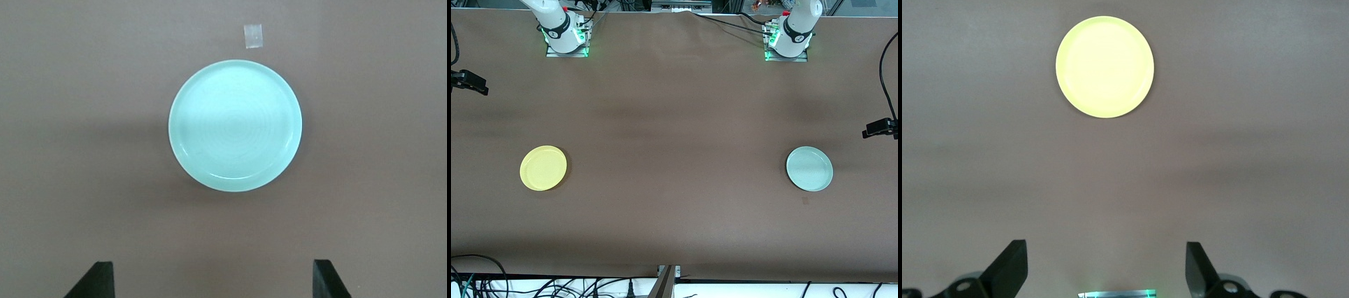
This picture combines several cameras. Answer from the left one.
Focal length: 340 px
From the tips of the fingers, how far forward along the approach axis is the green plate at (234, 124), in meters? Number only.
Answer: 0.326
